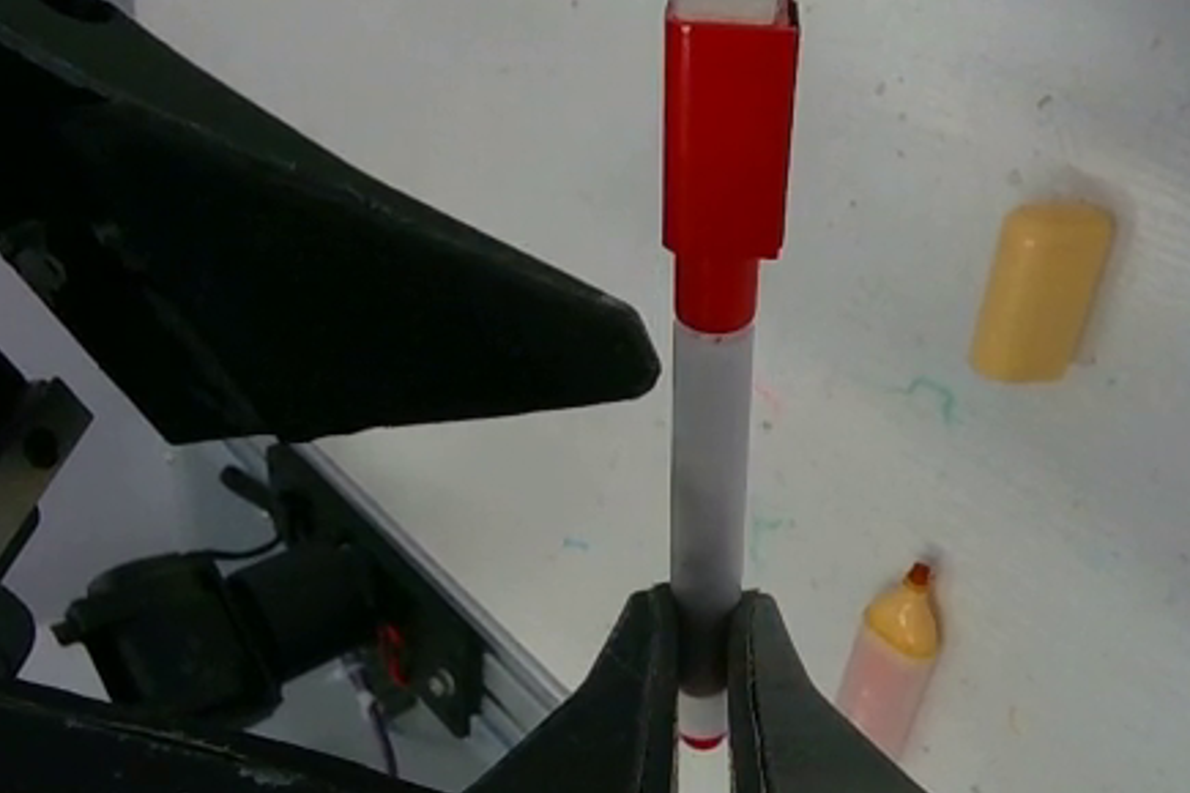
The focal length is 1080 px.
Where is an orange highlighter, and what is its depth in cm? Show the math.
Position in the image: (898, 635)
Edges: (854, 641), (932, 667)
Size in pixels = sqrt((932 - 854)^2 + (667 - 641)^2) = 82 px
Physical size: about 2.3 cm
Depth = focal length * physical size / size in pixels = 1080 * 2.3 / 82 = 30.3 cm
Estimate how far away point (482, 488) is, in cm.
47.3
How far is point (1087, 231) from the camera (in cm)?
23.0
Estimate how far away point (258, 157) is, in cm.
12.2
